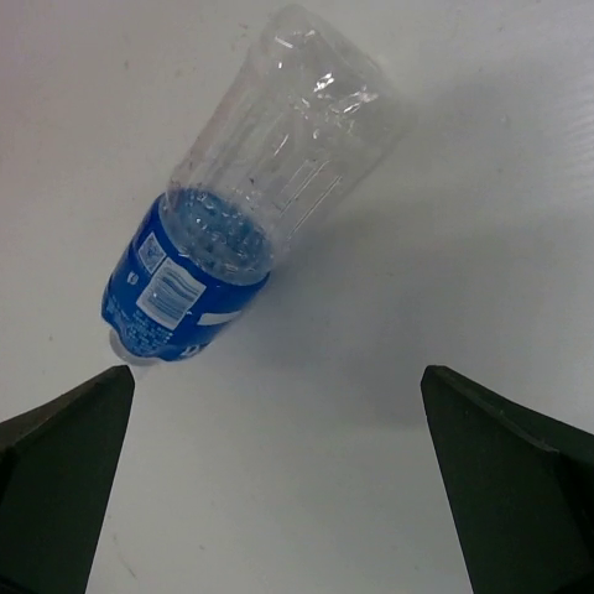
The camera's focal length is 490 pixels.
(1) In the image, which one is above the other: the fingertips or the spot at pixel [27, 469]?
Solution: the fingertips
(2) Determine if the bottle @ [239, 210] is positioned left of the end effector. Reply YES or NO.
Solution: YES
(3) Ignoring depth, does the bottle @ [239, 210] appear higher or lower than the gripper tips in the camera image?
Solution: higher
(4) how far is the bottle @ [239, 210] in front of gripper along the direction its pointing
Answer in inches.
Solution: 4.2 in
